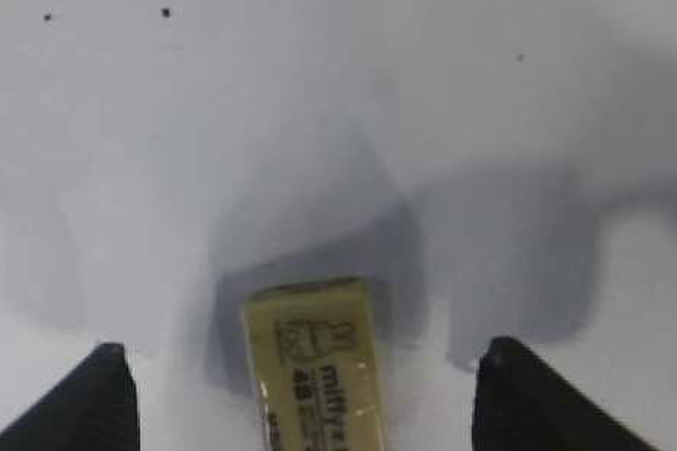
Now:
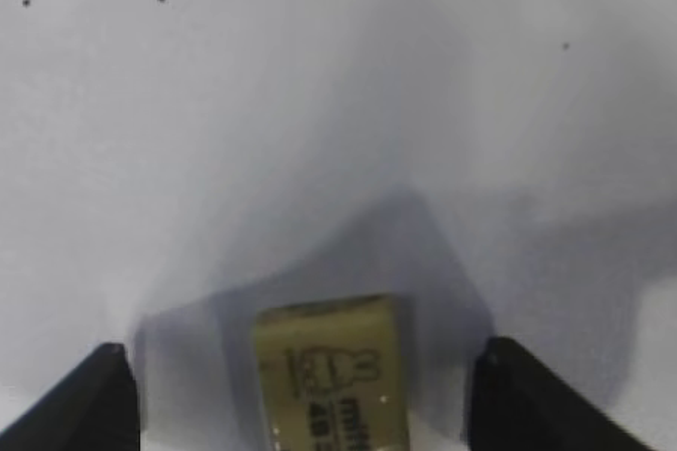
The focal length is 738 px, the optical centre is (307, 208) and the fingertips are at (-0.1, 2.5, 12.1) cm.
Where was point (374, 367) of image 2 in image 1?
[351, 337]
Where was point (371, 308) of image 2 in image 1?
[349, 287]
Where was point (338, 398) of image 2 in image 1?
[319, 366]
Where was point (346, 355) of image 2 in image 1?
[326, 327]
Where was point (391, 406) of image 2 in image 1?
[366, 372]
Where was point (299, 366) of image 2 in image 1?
[284, 336]
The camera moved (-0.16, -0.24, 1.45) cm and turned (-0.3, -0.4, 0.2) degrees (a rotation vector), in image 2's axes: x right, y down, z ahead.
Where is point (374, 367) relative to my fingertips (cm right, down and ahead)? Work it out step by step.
Match in image 1: (351, 337)
Lens distortion: small
With the camera's turn undone = (351, 337) rotated by (0.3, 0.4, -0.2) degrees = (357, 333)
Parallax in y = 333 − 367 = -34 px
Pixels from centre = 333 − 208 = 125 px
Depth = (focal length × move down − pixels from centre × move ahead) ÷ parallax = (738 × (-0.24) − 125 × 1.45) ÷ (-34) = (-177.12 − 181.25) ÷ (-34) = -358.37 ÷ (-34) = 10.5 cm
Right of the camera = (x − centre x) × depth ÷ focal length = (374 − 307) × 10.5 ÷ 738 = 1.0 cm
Down from the camera = (y − centre y) × depth ÷ focal length = (367 − 208) × 10.5 ÷ 738 = 2.3 cm
Offset = (right, down, depth) − fingertips = (1.0, 2.3, 10.5) − (-0.1, 2.5, 12.1) = (1.1, -0.2, -1.6) cm
Between the fingers? yes
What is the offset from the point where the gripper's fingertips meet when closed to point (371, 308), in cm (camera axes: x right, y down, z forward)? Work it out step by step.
Match in image 1: (349, 287)
Lens distortion: small
With the camera's turn undone = (349, 287) rotated by (0.3, 0.4, -0.2) degrees = (354, 283)
Parallax in y = 283 − 308 = -25 px
Pixels from centre = 283 − 208 = 75 px
Depth = (focal length × move down − pixels from centre × move ahead) ÷ parallax = (738 × (-0.24) − 75 × 1.45) ÷ (-25) = (-177.12 − 108.75) ÷ (-25) = -285.87 ÷ (-25) = 11.4 cm
Right of the camera = (x − centre x) × depth ÷ focal length = (371 − 307) × 11.4 ÷ 738 = 1.0 cm
Down from the camera = (y − centre y) × depth ÷ focal length = (308 − 208) × 11.4 ÷ 738 = 1.5 cm
Offset = (right, down, depth) − fingertips = (1.0, 1.5, 11.4) − (-0.1, 2.5, 12.1) = (1.1, -1.0, -0.7) cm
Between the fingers? maybe
